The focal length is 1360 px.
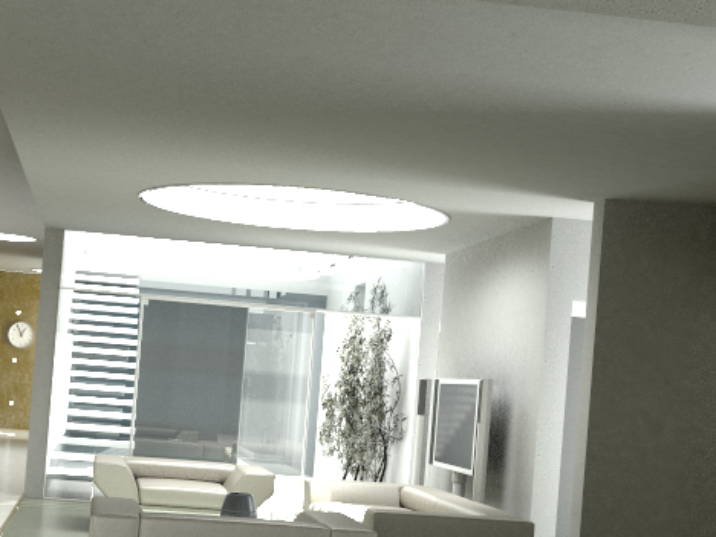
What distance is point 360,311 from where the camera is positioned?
45.9ft

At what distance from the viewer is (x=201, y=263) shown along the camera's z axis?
1373cm

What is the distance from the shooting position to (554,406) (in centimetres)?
1016

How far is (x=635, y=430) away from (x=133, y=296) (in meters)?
6.08

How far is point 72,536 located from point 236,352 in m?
3.72

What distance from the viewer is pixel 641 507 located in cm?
913

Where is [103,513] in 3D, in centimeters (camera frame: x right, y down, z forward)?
(-128, 123, 669)

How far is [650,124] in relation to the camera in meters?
6.84

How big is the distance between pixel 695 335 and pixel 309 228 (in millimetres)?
3915

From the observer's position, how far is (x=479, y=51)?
18.5 feet

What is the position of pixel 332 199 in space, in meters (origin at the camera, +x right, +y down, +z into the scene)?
(-0.23, -0.60, 12.01)

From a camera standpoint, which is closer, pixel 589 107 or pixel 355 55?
pixel 355 55

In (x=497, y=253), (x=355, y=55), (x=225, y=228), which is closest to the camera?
(x=355, y=55)

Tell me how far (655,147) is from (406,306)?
270 inches

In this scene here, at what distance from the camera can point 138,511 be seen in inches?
275

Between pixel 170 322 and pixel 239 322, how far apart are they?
0.70 meters

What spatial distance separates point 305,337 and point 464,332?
2079 millimetres

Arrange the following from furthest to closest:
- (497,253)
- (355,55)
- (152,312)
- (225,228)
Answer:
(152,312), (225,228), (497,253), (355,55)

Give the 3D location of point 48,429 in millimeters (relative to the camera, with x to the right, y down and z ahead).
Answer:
(-3091, 1598, 13302)

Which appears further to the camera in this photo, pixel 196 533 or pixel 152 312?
pixel 152 312

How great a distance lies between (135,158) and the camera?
8875mm

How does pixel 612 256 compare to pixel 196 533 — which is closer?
pixel 196 533

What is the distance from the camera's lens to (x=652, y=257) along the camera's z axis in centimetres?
928
